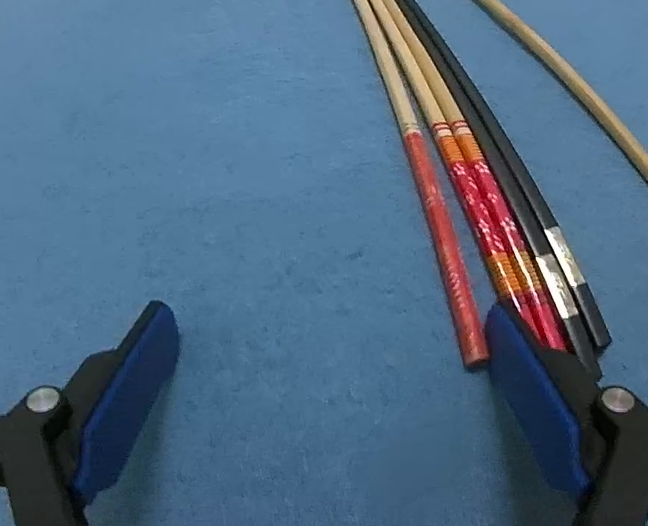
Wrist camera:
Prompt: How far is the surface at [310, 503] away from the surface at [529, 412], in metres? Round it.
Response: 0.05

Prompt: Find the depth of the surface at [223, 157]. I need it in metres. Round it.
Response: 0.15

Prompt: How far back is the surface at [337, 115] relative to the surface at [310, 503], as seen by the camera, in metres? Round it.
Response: 0.06

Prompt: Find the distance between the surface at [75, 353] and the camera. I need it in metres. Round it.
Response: 0.12

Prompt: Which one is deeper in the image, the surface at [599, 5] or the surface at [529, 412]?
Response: surface at [599, 5]

